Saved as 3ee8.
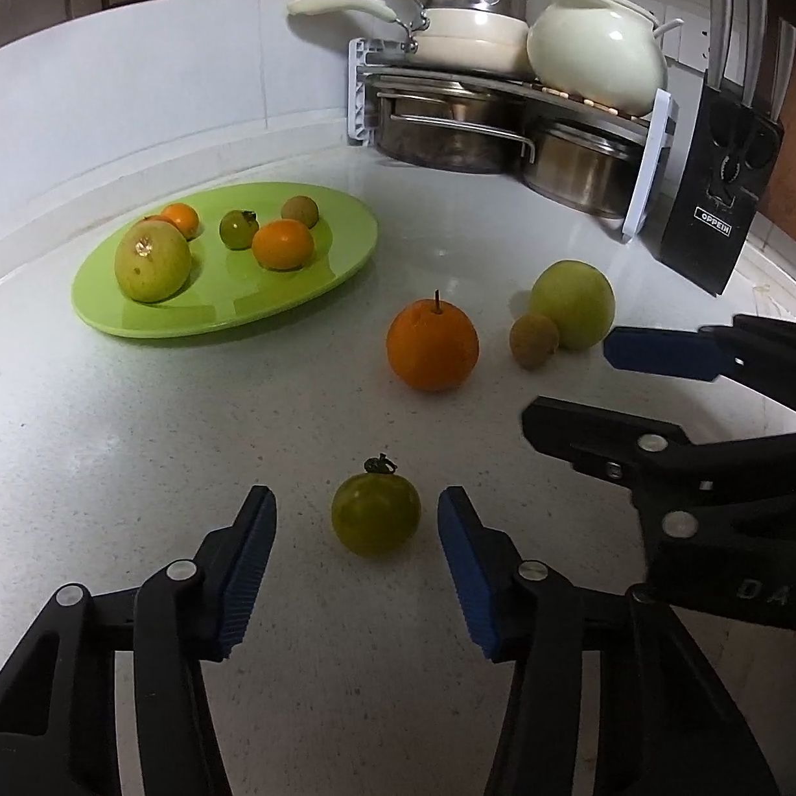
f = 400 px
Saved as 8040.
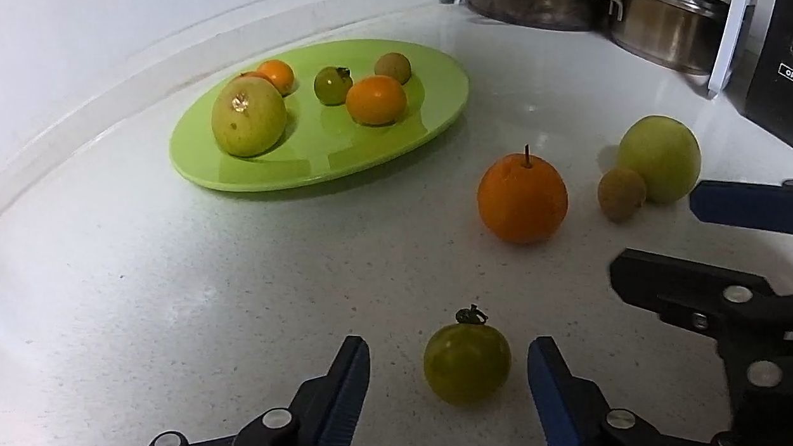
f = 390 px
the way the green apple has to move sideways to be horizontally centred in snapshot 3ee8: left.
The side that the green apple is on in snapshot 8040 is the right.
